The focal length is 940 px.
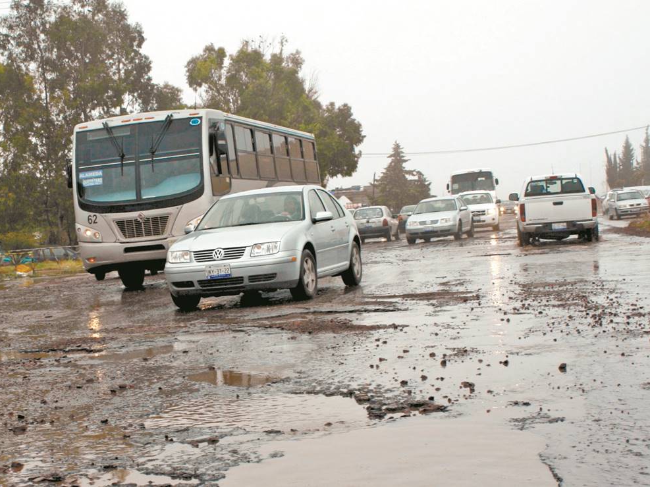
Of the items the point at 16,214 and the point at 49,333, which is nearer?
the point at 49,333

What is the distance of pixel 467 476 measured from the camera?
409 centimetres

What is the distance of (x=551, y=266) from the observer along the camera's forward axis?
16.6 meters

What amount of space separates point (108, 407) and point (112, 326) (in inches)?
207

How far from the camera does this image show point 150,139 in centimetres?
1882

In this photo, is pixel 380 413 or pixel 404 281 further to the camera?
pixel 404 281

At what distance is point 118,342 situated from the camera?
9.32 m

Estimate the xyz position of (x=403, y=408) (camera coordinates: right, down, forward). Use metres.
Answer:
(0.46, 0.96, 5.49)

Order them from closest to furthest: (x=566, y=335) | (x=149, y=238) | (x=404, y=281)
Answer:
(x=566, y=335)
(x=404, y=281)
(x=149, y=238)

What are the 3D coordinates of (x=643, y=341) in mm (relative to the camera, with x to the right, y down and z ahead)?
(2549, 782, 7542)

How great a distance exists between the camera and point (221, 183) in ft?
62.1

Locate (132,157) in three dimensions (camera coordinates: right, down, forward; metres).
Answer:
(-3.88, -1.73, 18.76)

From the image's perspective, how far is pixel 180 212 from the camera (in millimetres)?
18281

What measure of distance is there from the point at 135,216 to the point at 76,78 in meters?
40.7

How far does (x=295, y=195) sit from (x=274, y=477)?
994cm

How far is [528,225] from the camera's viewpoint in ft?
80.0

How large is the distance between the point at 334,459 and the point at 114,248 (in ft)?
47.6

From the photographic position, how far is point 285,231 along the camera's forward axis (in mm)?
12696

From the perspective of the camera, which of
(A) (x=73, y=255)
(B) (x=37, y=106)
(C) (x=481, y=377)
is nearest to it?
(C) (x=481, y=377)

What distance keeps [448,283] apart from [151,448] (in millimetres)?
9846

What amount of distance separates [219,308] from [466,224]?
2225 cm

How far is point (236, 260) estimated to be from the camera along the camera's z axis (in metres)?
12.3

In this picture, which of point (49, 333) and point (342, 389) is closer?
point (342, 389)
